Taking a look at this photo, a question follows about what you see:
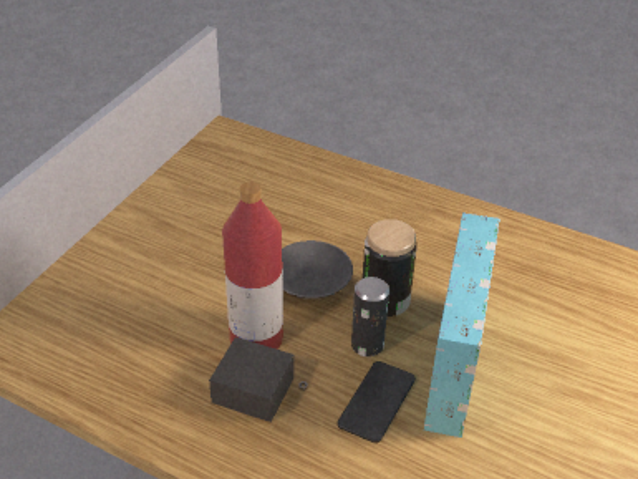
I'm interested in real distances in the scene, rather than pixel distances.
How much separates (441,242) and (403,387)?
361 millimetres

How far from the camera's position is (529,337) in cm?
152.7

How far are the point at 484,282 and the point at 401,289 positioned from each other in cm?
21.0

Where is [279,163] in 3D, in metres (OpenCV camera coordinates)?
(-0.081, -0.154, 1.877)

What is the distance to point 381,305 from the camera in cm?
141.2

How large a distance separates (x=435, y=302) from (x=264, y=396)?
38.4 cm

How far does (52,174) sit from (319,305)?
50.7cm

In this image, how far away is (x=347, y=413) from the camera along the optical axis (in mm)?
1389

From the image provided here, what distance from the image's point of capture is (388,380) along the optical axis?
56.71 inches

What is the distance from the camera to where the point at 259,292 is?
1386 millimetres

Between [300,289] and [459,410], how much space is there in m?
0.388

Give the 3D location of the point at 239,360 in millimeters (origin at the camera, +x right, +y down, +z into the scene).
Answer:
(-121, 185, 1401)

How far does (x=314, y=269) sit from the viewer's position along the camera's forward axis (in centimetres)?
163.5

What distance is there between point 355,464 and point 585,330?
473 millimetres

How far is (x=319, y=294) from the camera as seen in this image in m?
1.588

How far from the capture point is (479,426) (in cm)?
138.7

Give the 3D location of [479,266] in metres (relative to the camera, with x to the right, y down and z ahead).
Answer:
(0.233, 0.039, 1.356)

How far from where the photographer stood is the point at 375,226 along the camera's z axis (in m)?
1.498
